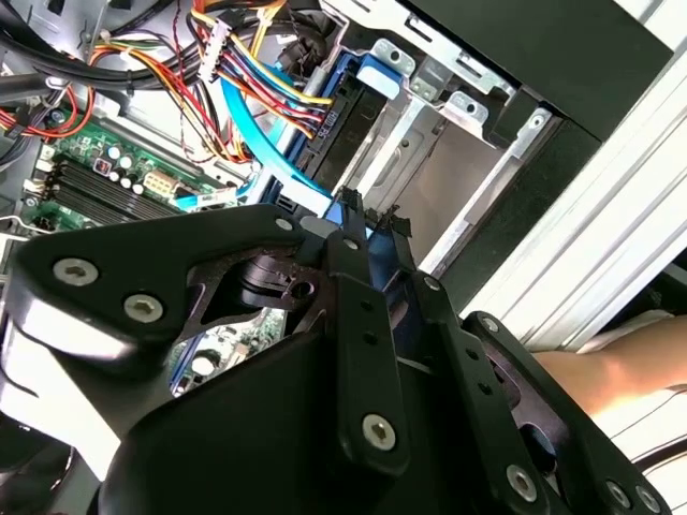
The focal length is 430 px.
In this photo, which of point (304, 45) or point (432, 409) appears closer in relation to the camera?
point (432, 409)

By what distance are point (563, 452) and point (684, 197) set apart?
38.6cm

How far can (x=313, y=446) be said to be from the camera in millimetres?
65

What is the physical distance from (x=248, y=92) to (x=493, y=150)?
103 mm

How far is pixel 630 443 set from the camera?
435 mm

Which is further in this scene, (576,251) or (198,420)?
(576,251)

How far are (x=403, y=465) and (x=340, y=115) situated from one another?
5.63 inches

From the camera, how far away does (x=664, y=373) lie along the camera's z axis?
0.406 metres

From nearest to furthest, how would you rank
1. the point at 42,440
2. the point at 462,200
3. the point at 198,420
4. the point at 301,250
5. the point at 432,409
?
1. the point at 198,420
2. the point at 432,409
3. the point at 301,250
4. the point at 462,200
5. the point at 42,440

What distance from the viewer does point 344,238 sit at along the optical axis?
121 mm

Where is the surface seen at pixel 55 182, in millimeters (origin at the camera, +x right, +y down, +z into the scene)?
(-218, -55, 319)

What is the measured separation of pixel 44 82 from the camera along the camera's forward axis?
269mm

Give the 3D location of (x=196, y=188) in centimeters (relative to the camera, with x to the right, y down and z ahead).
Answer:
(-11.2, -5.2, 32.9)

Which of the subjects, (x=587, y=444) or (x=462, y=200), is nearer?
(x=587, y=444)

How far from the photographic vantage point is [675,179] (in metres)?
0.360

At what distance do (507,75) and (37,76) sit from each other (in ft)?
0.922

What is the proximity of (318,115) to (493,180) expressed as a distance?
0.249 feet

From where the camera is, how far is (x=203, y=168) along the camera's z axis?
0.333 m

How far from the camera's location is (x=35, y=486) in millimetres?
315

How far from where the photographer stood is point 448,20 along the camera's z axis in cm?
14.4

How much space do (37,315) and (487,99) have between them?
6.43 inches

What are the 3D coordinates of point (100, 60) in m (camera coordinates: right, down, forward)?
(-0.168, -0.136, 0.293)

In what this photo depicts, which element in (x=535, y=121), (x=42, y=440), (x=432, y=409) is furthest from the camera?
(x=42, y=440)
